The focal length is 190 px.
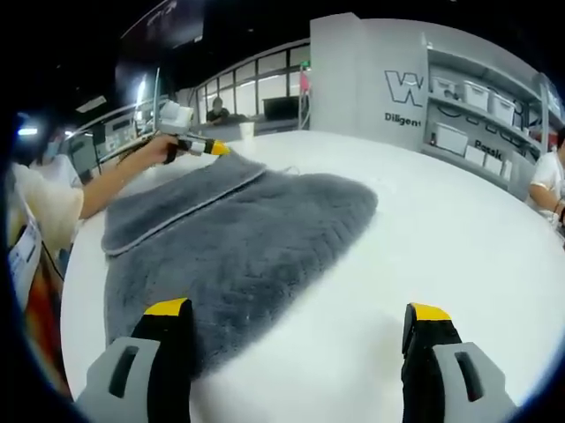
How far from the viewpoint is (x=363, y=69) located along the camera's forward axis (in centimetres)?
178.1

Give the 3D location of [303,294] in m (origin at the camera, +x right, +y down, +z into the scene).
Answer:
(0.009, 0.060, 0.139)

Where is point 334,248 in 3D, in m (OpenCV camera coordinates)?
(0.041, 0.029, 0.179)

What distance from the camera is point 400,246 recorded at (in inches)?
7.16

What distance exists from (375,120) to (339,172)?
92.87 inches

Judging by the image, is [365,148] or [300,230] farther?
[365,148]

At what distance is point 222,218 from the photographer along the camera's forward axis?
0.745ft

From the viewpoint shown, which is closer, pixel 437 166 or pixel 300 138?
pixel 437 166

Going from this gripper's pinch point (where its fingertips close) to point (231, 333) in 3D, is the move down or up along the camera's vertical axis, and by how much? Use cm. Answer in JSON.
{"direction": "down", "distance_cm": 2.4}

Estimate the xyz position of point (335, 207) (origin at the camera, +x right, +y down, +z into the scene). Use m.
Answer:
(0.056, -0.016, 0.239)

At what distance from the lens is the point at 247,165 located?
388mm

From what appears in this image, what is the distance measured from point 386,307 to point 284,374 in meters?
0.091

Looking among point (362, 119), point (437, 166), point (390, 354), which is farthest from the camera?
point (362, 119)

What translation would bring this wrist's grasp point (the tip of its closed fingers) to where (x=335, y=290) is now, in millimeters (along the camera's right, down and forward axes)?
(24, 2, 14)

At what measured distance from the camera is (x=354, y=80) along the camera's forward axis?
76.09 inches

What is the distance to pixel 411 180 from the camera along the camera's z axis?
366 mm

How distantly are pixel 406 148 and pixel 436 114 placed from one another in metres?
0.676

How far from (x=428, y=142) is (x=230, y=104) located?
501.4 cm

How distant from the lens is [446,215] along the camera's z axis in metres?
0.235

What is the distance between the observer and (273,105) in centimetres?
340.0

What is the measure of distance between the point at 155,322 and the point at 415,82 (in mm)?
2800

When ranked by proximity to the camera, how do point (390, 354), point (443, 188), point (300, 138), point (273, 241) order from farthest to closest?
point (300, 138) → point (443, 188) → point (273, 241) → point (390, 354)

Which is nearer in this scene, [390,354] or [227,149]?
[390,354]

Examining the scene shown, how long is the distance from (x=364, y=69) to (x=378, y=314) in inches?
111.86

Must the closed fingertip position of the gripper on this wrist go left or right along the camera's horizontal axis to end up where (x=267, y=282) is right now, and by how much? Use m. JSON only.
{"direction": "left", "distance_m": 0.031}

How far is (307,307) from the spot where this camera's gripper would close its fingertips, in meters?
0.011

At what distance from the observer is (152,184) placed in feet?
1.248
